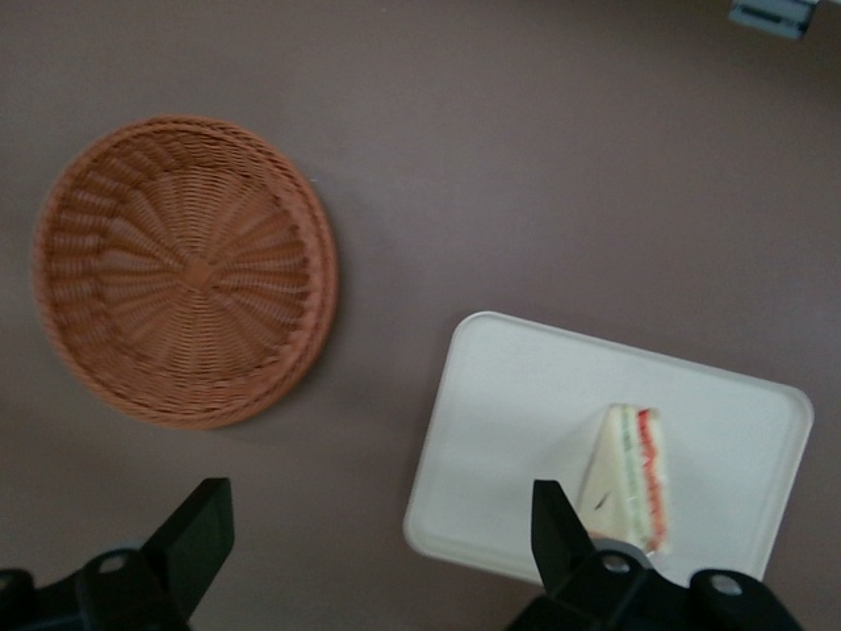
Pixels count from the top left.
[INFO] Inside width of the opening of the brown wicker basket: 27.3 cm
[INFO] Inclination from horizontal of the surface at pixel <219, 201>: 1 deg
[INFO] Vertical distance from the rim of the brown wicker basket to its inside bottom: 4.5 cm
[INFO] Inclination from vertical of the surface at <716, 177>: 90 deg
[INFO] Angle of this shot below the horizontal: 86 deg
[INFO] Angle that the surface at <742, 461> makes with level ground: 0 deg
